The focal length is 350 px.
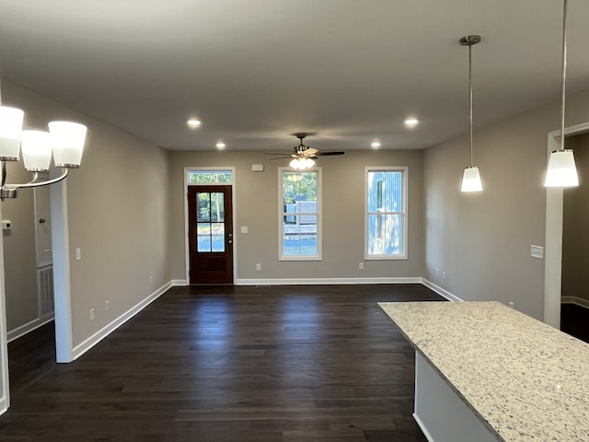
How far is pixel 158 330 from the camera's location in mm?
4496

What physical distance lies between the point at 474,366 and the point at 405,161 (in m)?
5.83

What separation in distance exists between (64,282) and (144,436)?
73.0 inches

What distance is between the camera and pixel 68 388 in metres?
3.07

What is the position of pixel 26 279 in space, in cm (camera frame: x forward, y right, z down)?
(444, -343, 75)

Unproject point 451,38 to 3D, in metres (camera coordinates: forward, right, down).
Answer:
(2.14, 0.96, -1.12)

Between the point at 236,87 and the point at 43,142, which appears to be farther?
the point at 236,87

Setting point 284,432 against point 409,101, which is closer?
point 284,432

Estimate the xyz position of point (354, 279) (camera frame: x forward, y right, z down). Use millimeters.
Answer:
(7039, 1221, 1184)

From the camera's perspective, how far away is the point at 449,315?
90.7 inches

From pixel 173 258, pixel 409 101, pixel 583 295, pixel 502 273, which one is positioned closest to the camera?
pixel 409 101

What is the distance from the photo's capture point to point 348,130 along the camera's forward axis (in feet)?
16.1

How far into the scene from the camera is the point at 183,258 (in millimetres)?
6957

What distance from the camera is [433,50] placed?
2.31 metres

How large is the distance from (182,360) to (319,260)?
3839 mm

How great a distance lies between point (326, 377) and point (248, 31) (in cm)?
288

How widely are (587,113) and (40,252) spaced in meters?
6.42

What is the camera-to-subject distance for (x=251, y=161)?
6828 millimetres

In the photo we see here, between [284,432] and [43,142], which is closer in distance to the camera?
[43,142]

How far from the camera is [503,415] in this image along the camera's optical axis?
1.20 meters

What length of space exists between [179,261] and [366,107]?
492cm

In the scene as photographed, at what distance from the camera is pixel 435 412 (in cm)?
225

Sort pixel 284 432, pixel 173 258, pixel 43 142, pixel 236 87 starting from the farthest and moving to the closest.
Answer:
pixel 173 258
pixel 236 87
pixel 284 432
pixel 43 142
